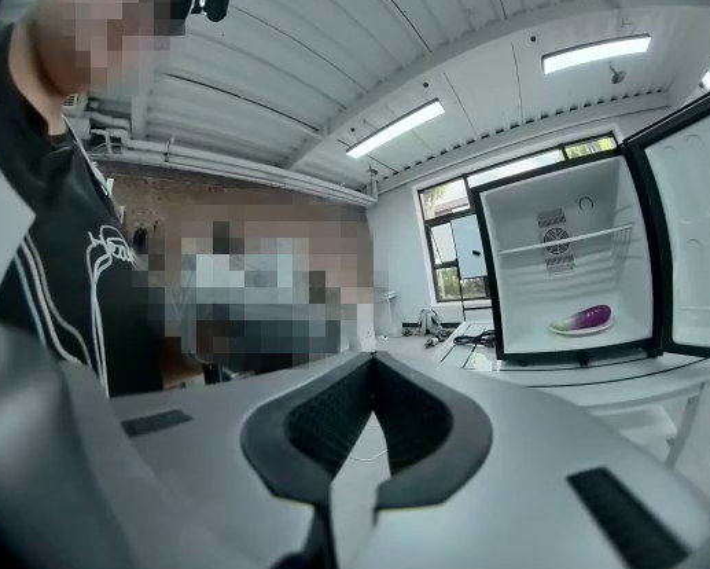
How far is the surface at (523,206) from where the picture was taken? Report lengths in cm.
about 47.6 cm
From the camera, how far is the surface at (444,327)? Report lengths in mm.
about 3137 mm
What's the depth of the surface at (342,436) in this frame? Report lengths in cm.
about 8.8 cm
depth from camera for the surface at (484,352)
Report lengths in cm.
about 56.8 cm
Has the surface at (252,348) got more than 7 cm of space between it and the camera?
yes
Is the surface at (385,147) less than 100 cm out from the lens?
no
